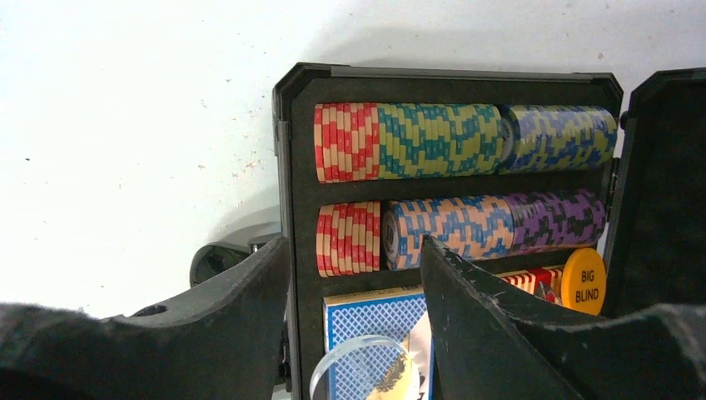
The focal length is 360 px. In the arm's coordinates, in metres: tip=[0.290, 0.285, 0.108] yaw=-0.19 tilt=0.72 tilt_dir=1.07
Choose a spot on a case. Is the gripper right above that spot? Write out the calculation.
Case: pixel (663, 114)
Going straight down, the gripper lands at: (337, 221)
Error right in the picture ≈ 0.194 m
Error up in the picture ≈ 0.055 m
Picture right, in the arm's axes = (cos(yaw), sin(yaw)) = (cos(-0.19), sin(-0.19)) = (0.982, -0.189)
Picture up, in the arm's axes = (-sin(yaw), cos(yaw)) = (0.189, 0.982)
Move = error right × picture right + error up × picture up = 0.194 × (0.982, -0.189) + 0.055 × (0.189, 0.982) = (0.201, 0.017) m
Target = tip + move = (0.290, 0.285) + (0.201, 0.017) = (0.491, 0.302) m
Length of the move = √(0.201² + 0.017²) = 0.202 m
Lined up (within 0.02 m)? 0.202 ≥ 0.02, so no
